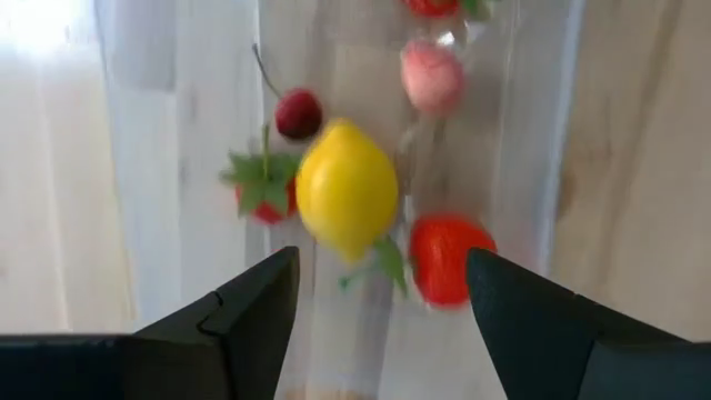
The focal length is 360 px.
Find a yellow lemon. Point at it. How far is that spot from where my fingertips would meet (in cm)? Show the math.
Where the fingertips would meet: at (391, 266), depth ≈ 11.0 cm
Yellow lemon: at (347, 178), depth ≈ 14.3 cm
Ahead = object depth - fingertip depth = 14.3 - 11.0 = 3.3 cm
Right of the fingertips ≈ -1.5 cm
Down from the fingertips ≈ -2.9 cm
Straight-line distance = √(ahead² + right² + down²) = √(3.3² + (-1.5)² + (-2.9)²) = 4.6 cm
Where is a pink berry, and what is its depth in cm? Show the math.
Location: (433, 71)
Edge pixels: (423, 112), (438, 46)
Size in pixels = √((438 - 423)² + (112 - 46)²) = 68 px
Actual size ≈ 2.9 cm
Depth = focal length · actual size / size in pixels = 360 · 2.9 / 68 = 15.4 cm
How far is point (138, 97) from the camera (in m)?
0.20
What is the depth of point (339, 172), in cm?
14.3
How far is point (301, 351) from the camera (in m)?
0.21
